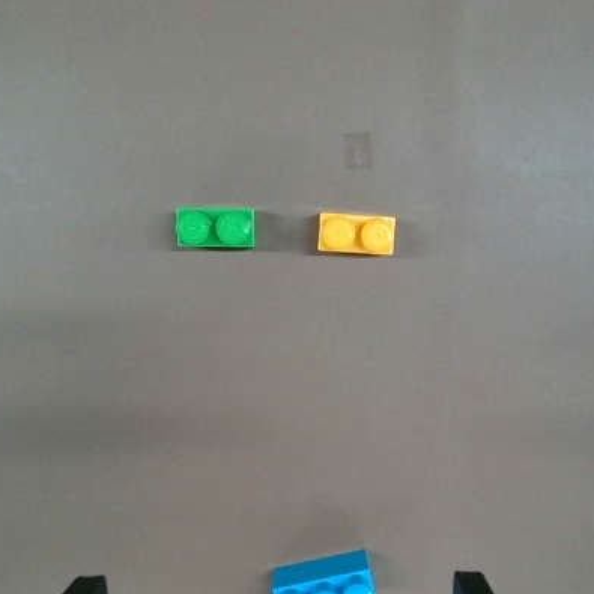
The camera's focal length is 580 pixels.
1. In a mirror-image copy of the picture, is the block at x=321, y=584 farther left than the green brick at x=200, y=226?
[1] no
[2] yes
2
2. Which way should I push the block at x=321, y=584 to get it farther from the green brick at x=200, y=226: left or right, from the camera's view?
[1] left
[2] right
2
